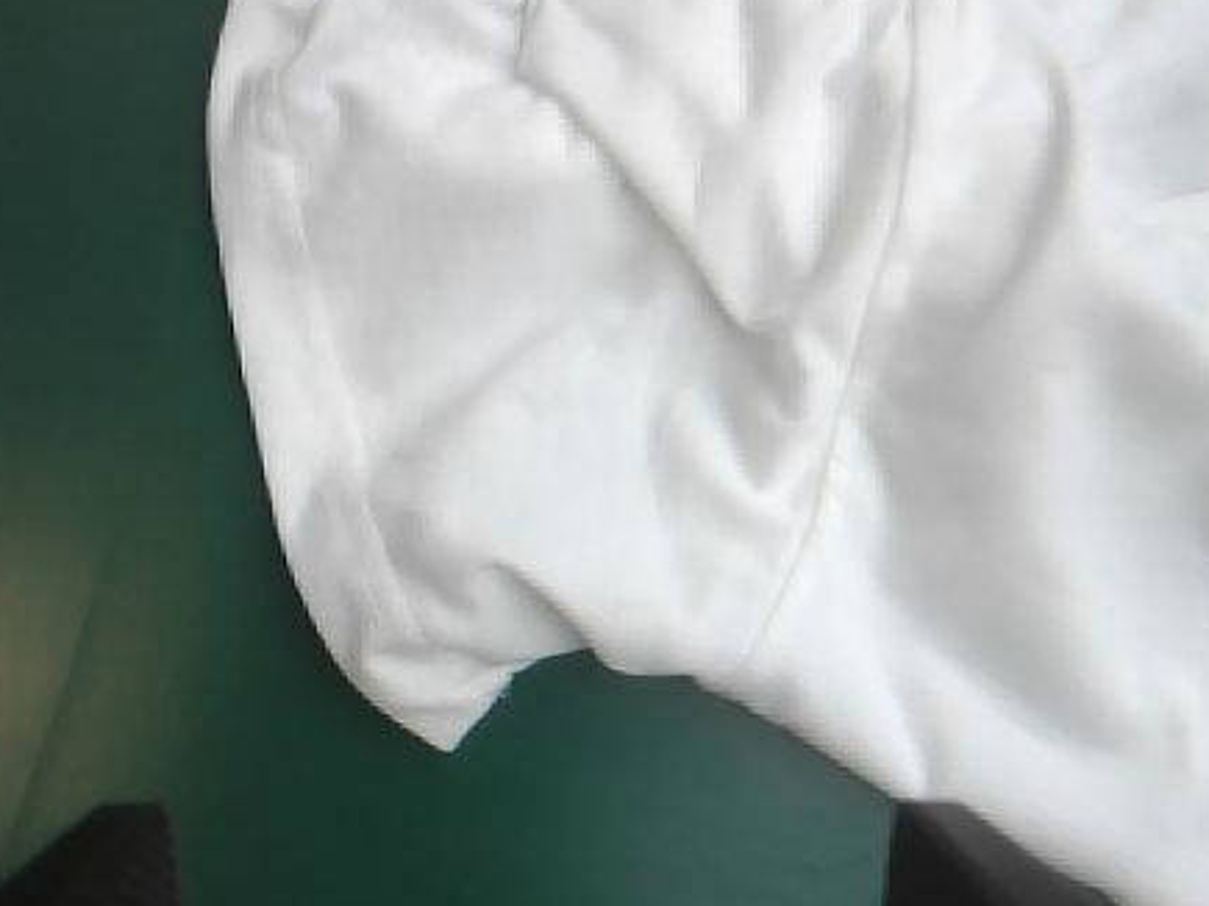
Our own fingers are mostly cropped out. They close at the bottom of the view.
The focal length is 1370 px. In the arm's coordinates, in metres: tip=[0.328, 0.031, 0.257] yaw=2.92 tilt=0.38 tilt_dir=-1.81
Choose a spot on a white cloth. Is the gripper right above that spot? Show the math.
White cloth: at (890, 340)
Spot straight below the gripper: (527, 699)
Gap right in the picture ~ 0.081 m
Gap up in the picture ~ 0.076 m
Picture right, in the arm's axes = (cos(yaw), sin(yaw)) = (cos(2.92), sin(2.92)) = (-0.976, 0.220)
Picture up, in the arm's axes = (-sin(yaw), cos(yaw)) = (-0.220, -0.976)
Move = gap right * picture right + gap up * picture up = 0.081 * (-0.976, 0.220) + 0.076 * (-0.220, -0.976) = (-0.096, -0.056) m
Goal = tip + move = (0.328, 0.031) + (-0.096, -0.056) = (0.232, -0.025) m
Length of the move = sqrt((-0.096)**2 + (-0.056)**2) = 0.111 m
Lined up (within 0.02 m)? 0.111 >= 0.02, so no
